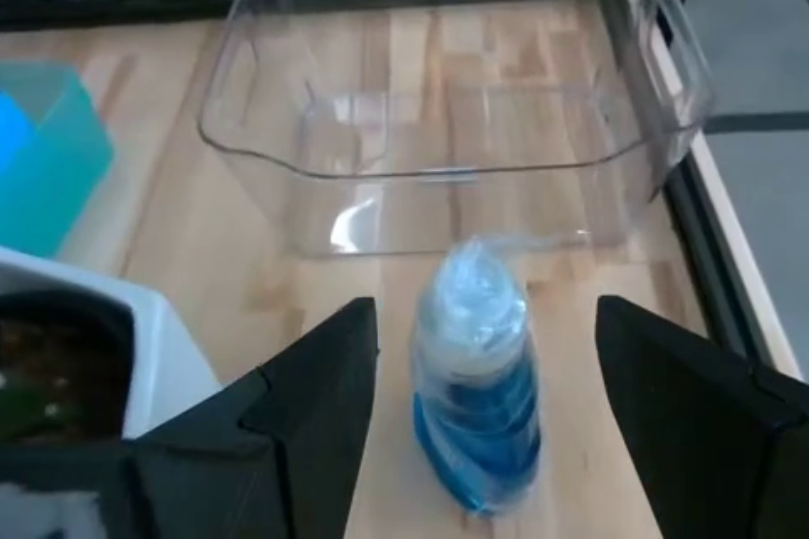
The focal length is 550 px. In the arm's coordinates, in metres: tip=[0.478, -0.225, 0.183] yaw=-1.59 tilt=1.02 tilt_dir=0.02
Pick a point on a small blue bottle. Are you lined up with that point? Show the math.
Small blue bottle: at (475, 378)
Spot straight below the gripper: (496, 441)
Offset right in the picture ≈ -0.006 m
Offset up in the picture ≈ 0.009 m
Picture right, in the arm's axes = (cos(yaw), sin(yaw)) = (cos(-1.59), sin(-1.59)) = (-0.019, -1.000)
Picture up, in the arm's axes = (-sin(yaw), cos(yaw)) = (1.000, -0.019)
Move = offset right × picture right + offset up × picture up = -0.006 × (-0.019, -1.000) + 0.009 × (1.000, -0.019) = (0.009, 0.006) m
Target = tip + move = (0.478, -0.225) + (0.009, 0.006) = (0.487, -0.219) m
Distance to move = √(0.009² + 0.006²) = 0.011 m
Lined up (within 0.02 m)? 0.011 < 0.02, so yes
